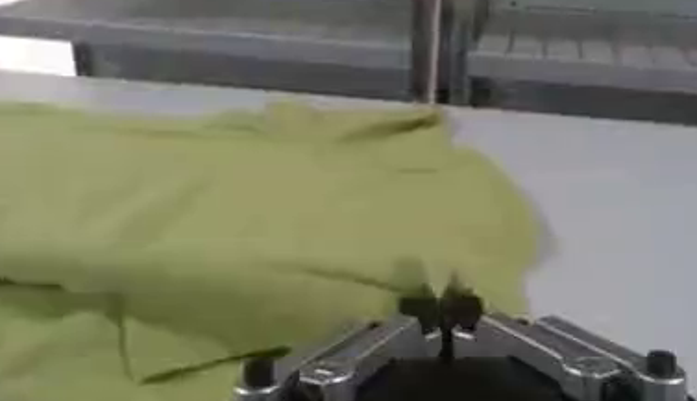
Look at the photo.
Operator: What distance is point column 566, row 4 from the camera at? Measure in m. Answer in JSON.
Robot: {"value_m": 1.214}
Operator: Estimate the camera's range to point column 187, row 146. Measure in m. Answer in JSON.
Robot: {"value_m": 0.465}
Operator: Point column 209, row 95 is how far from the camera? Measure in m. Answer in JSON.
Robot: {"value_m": 0.577}
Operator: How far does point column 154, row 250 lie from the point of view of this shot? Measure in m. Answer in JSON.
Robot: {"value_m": 0.342}
